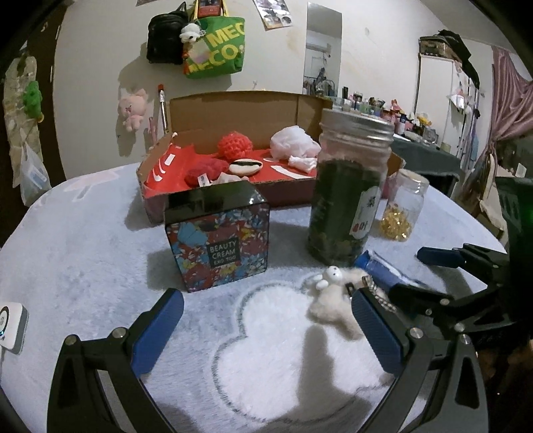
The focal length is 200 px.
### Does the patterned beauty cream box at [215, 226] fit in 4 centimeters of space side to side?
no

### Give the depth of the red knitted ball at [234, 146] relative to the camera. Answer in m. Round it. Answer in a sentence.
The depth of the red knitted ball at [234, 146] is 0.34 meters.

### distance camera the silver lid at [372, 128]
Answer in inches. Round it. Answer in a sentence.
Looking through the camera, the silver lid at [372, 128] is about 4 inches away.

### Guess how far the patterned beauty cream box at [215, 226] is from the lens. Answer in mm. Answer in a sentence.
The camera sees the patterned beauty cream box at [215, 226] at a depth of 123 millimeters.

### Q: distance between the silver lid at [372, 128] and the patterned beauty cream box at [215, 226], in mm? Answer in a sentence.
A string stretched from the silver lid at [372, 128] to the patterned beauty cream box at [215, 226] would measure 118 millimeters.

